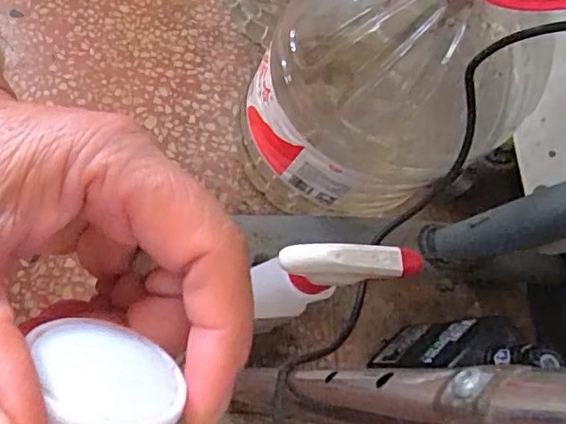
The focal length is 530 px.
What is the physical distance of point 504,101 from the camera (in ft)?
1.459

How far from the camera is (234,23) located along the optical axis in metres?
0.751

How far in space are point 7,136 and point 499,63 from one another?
15.09 inches

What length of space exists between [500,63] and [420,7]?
69 mm

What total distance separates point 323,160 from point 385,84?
107 millimetres

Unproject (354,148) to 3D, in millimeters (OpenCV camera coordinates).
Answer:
(55, -58, 478)

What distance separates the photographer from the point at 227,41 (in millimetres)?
740

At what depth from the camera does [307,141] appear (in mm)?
515

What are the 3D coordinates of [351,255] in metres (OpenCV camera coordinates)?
(0.038, 0.024, 0.365)

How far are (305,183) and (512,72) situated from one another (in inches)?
8.77

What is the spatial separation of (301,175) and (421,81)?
174 mm

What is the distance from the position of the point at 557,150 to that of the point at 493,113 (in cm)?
13.0

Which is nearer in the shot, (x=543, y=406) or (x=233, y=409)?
(x=543, y=406)

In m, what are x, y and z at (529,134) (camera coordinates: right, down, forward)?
(0.225, -0.082, 0.575)

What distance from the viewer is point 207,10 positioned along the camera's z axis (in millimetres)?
745

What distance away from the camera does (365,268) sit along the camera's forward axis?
0.367m

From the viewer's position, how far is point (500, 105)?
1.466 ft

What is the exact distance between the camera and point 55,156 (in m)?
0.116

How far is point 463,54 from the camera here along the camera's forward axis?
1.372 feet

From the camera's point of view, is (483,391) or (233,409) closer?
(483,391)
